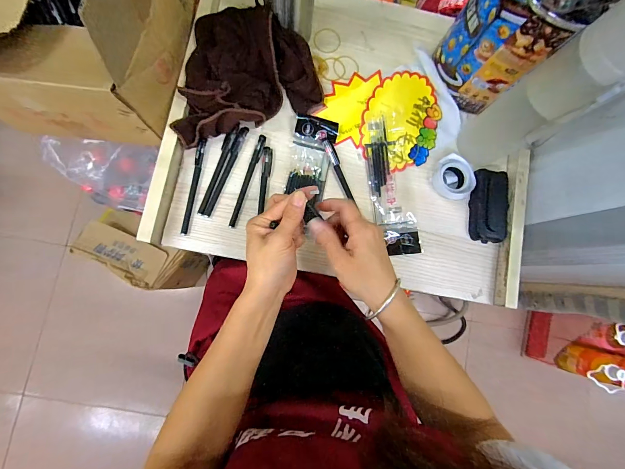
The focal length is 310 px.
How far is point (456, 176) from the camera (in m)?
0.457
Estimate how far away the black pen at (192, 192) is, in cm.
44.3
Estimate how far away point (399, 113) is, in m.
0.474
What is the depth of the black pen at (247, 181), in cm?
45.0
